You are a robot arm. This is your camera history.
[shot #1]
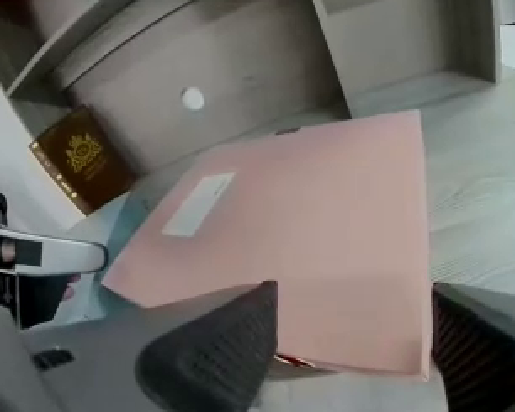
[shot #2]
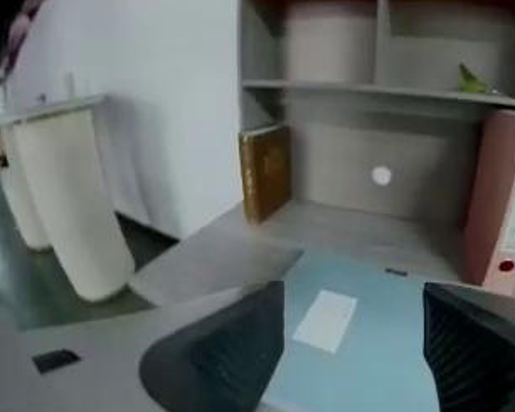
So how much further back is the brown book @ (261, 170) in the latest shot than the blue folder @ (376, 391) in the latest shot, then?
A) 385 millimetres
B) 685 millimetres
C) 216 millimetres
A
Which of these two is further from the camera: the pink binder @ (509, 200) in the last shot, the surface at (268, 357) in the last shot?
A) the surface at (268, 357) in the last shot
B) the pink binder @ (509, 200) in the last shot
B
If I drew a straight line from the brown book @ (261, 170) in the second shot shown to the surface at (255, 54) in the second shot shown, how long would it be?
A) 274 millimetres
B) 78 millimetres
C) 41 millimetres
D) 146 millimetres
A
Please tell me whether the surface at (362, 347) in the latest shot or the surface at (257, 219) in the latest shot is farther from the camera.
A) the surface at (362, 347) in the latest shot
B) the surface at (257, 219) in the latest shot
B
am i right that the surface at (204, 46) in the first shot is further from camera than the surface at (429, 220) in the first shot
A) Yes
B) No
A
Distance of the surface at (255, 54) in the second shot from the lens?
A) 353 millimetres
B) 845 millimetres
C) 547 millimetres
C
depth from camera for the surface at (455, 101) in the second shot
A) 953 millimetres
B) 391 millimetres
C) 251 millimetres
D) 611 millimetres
B
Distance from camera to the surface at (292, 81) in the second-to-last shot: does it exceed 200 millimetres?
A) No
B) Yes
B
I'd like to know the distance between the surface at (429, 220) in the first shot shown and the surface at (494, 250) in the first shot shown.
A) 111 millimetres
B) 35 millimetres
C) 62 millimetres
C
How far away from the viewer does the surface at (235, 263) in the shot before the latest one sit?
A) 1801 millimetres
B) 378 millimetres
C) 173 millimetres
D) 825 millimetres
C
